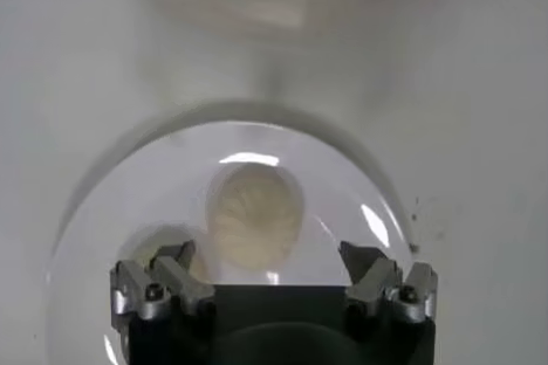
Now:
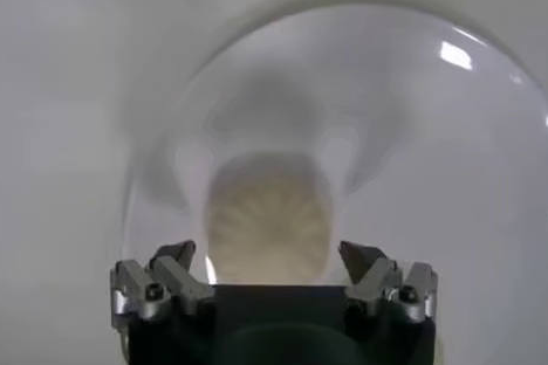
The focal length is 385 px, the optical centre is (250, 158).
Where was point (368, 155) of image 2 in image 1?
[255, 234]
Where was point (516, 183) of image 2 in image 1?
hidden
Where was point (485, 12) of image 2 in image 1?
[357, 128]
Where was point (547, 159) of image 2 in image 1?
[391, 249]
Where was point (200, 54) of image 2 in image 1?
[128, 145]
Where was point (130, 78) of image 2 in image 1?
[69, 160]
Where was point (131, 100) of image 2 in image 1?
[69, 176]
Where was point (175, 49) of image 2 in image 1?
[108, 139]
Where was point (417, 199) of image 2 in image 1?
[292, 272]
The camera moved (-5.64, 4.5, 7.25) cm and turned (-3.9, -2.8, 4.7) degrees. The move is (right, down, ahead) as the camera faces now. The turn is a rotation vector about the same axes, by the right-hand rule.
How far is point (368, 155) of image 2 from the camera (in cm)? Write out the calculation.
Same point in image 1: (255, 234)
Lens distortion: small
With the camera's turn undone = (255, 234) rotated by (3.9, 2.8, -4.7) degrees = (279, 206)
Parallax in x = 279 - 368 = -89 px
Pixels from centre = 279 - 250 = 29 px
Depth = (focal length × move right - pixels from centre × move ahead) / parallax = (385 × (-5.64) - 29 × 7.25) / (-89) = (-2171.4 - 210.25) / (-89) = -2381.65 / (-89) = 26.8 cm
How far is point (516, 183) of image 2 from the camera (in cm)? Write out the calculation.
Same point in image 1: hidden, so can't triangulate
Depth by eye ≈ 26.1 cm
